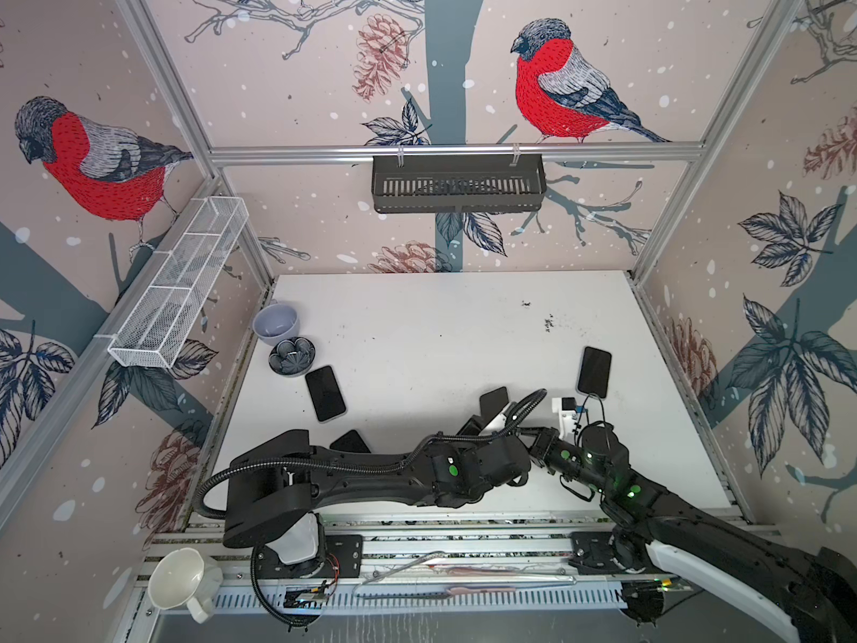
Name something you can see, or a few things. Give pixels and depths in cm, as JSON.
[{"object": "black phone right side", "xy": [594, 374], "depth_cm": 98.8}, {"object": "black phone", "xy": [329, 402], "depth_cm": 95.8}, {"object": "aluminium front rail", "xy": [518, 565], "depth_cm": 73.7}, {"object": "black phone", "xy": [351, 440], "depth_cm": 89.4}]
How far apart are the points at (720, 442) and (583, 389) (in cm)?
33.8
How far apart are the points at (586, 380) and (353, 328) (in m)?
0.64
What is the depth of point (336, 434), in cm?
90.7
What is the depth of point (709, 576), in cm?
54.9
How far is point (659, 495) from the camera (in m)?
0.61
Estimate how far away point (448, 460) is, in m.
0.57
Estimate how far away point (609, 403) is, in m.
0.97
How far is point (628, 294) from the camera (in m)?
1.22
